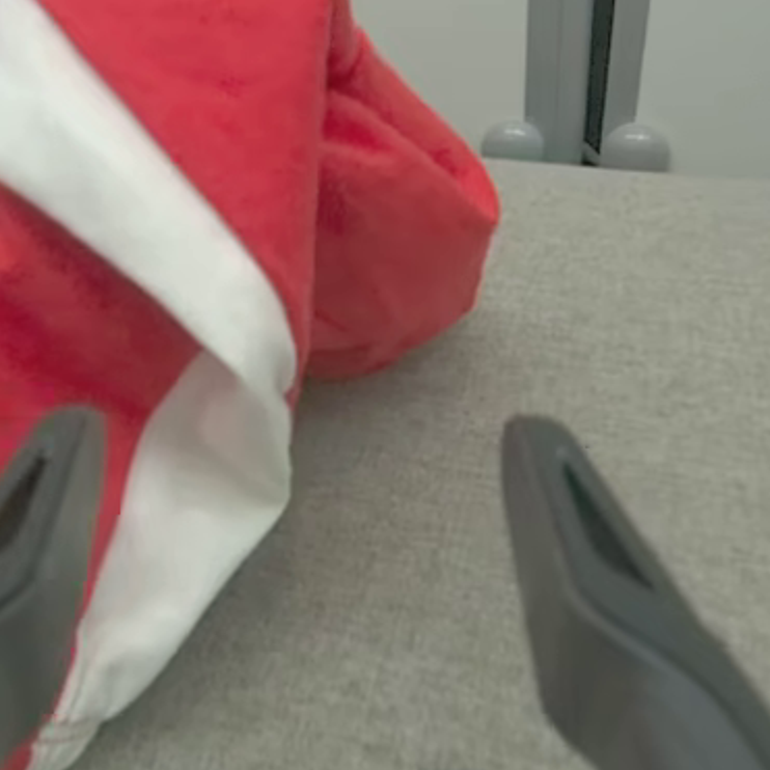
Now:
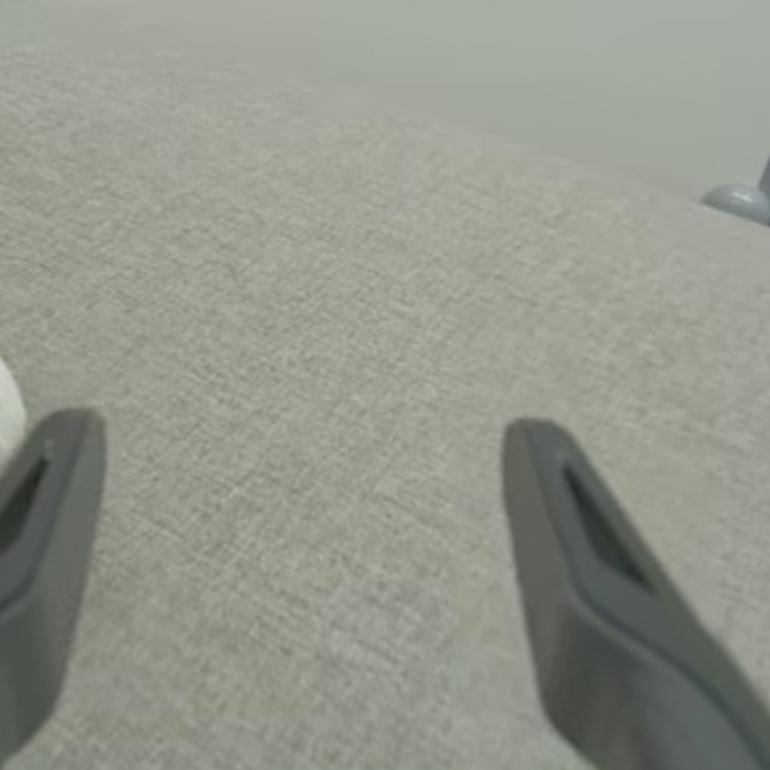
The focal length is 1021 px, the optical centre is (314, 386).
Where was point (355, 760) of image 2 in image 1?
out of view
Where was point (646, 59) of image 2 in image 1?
[381, 31]
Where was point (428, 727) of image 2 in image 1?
[132, 766]
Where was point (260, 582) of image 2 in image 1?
out of view
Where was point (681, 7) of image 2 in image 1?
out of view
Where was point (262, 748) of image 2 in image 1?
out of view
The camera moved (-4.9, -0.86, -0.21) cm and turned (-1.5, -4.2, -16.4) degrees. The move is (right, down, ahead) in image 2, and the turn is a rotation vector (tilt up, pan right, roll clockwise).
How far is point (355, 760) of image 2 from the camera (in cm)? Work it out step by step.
In image 1: out of view, so can't triangulate
Estimated depth ~ 15.5 cm
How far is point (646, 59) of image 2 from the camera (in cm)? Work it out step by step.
In image 1: (381, 31)
Lens distortion: small
Without the rotation = (381, 31) rotated by (1.5, 4.2, 16.4) degrees = (560, 42)
Shift in x = 560 - 646 = -86 px
Pixels from centre = 560 - 314 = 246 px
Depth = (focal length * move right - pixels from centre * move ahead) / shift = (1021 * (-4.9) - 246 * (-0.21)) / (-86) = (-5002.9 - (-51.66)) / (-86) = -4951.24 / (-86) = 57.6 cm
